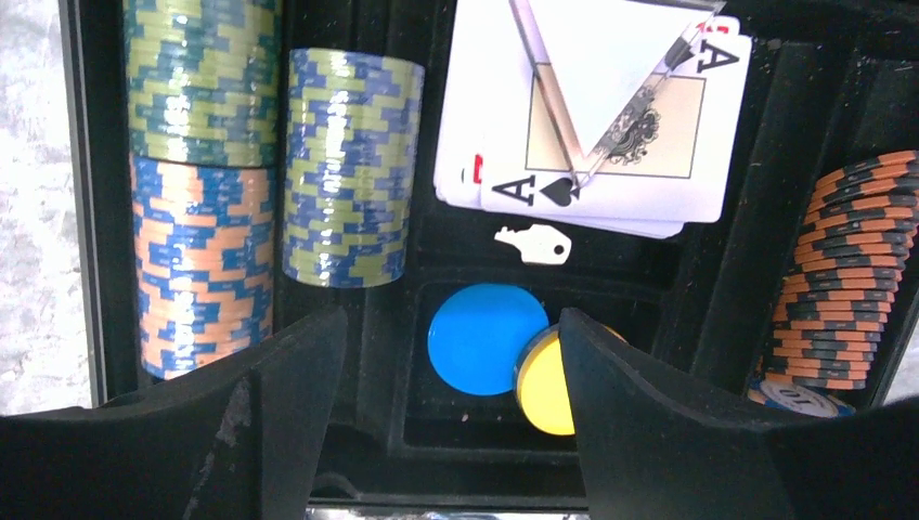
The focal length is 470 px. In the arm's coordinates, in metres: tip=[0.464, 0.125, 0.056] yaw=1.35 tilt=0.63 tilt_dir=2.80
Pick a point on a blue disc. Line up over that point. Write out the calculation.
Blue disc: pixel (489, 319)
Spot straight below the gripper: (445, 285)
Error right in the picture ≈ 0.016 m
Error up in the picture ≈ -0.014 m
Picture right, in the arm's axes = (cos(yaw), sin(yaw)) = (cos(1.35), sin(1.35)) = (0.219, 0.976)
Picture up, in the arm's axes = (-sin(yaw), cos(yaw)) = (-0.976, 0.219)
Move = error right × picture right + error up × picture up = 0.016 × (0.219, 0.976) + (-0.014) × (-0.976, 0.219) = (0.017, 0.013) m
New position = tip + move = (0.464, 0.125) + (0.017, 0.013) = (0.481, 0.138) m
Distance to move = √(0.017² + 0.013²) = 0.021 m
Lined up already (within 0.02 m)? 0.021 ≥ 0.02, so no
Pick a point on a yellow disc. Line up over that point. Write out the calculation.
Yellow disc: pixel (541, 387)
Spot straight below the gripper: (445, 285)
Error right in the picture ≈ 0.036 m
Error up in the picture ≈ -0.039 m
Picture right, in the arm's axes = (cos(yaw), sin(yaw)) = (cos(1.35), sin(1.35)) = (0.219, 0.976)
Picture up, in the arm's axes = (-sin(yaw), cos(yaw)) = (-0.976, 0.219)
Move = error right × picture right + error up × picture up = 0.036 × (0.219, 0.976) + (-0.039) × (-0.976, 0.219) = (0.046, 0.027) m
New position = tip + move = (0.464, 0.125) + (0.046, 0.027) = (0.510, 0.152) m
Distance to move = √(0.046² + 0.027²) = 0.053 m
Lined up already (within 0.02 m)? 0.053 ≥ 0.02, so no
